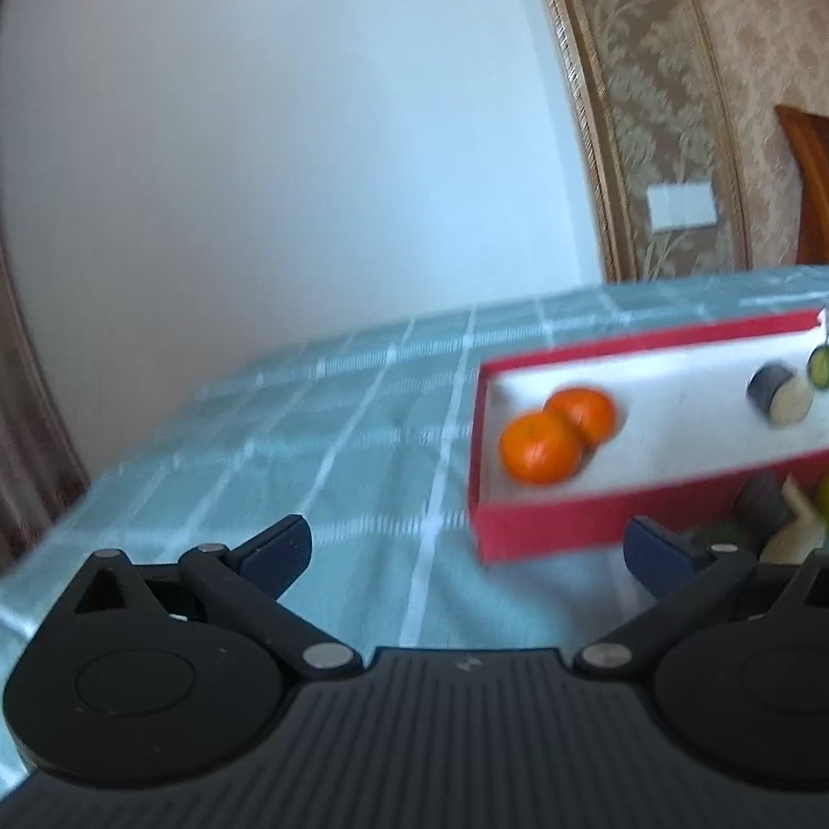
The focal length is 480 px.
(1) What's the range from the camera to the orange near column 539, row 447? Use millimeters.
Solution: Roughly 233mm
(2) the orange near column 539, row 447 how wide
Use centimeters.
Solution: Roughly 4.0cm
